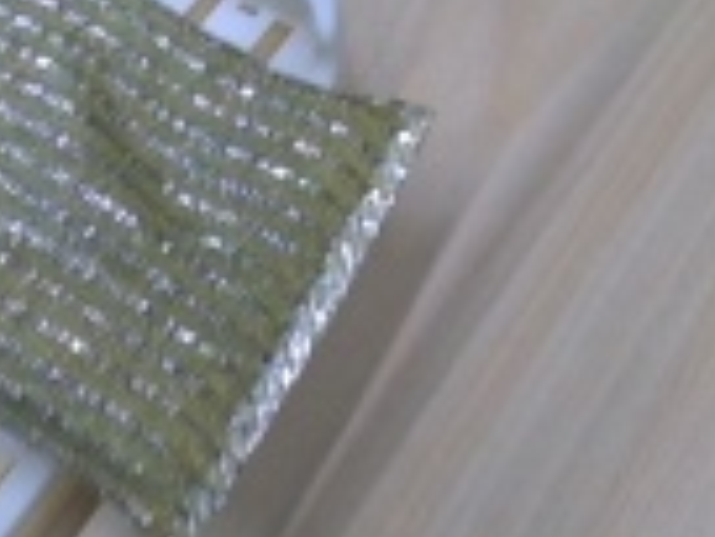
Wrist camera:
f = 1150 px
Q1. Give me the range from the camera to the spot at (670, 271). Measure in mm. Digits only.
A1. 233

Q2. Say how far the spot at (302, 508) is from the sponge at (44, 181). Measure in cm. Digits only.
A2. 7.9

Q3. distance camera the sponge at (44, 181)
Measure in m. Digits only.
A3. 0.209

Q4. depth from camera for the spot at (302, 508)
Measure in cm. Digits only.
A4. 21.8

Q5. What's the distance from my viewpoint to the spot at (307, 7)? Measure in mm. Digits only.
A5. 228

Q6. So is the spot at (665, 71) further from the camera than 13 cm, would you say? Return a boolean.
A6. true

